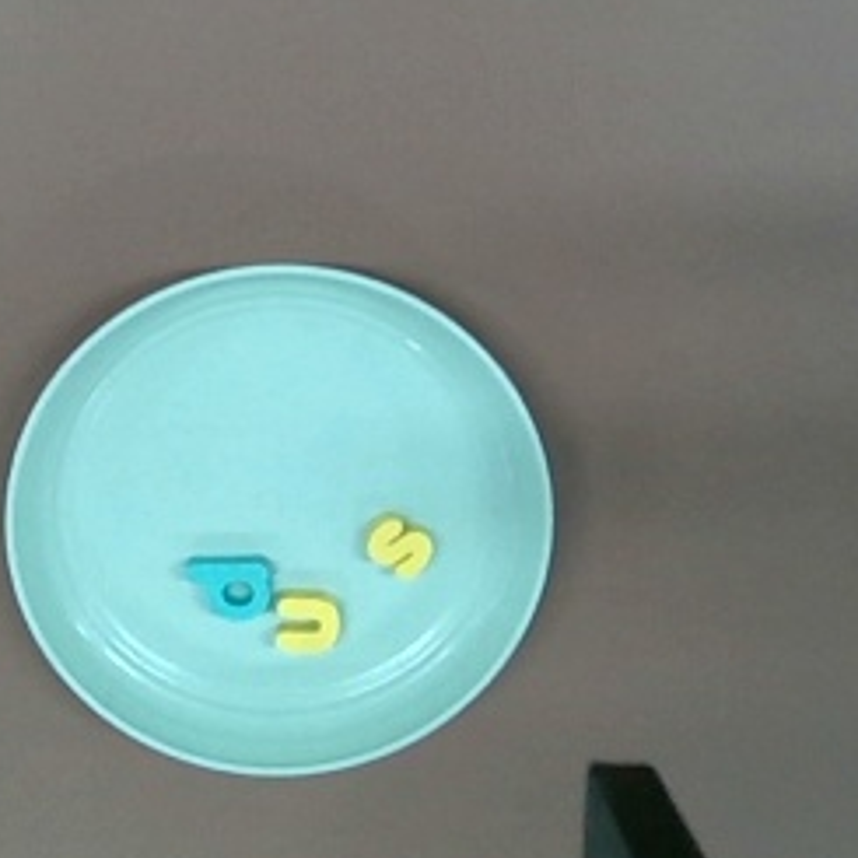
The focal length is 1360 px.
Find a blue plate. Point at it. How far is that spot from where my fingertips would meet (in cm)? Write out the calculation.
Where the fingertips would meet: at (199, 793), depth ≈ 16.4 cm
Blue plate: at (267, 407), depth ≈ 50.2 cm
Ahead = object depth - fingertip depth = 50.2 - 16.4 = 33.8 cm
Right of the fingertips ≈ 0.3 cm
Down from the fingertips ≈ -2.0 cm
Distance = √(ahead² + right² + down²) = √(33.8² + 0.3² + (-2.0)²) = 33.9 cm
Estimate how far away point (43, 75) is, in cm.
47.6
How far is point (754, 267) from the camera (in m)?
0.494
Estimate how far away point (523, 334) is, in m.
0.499
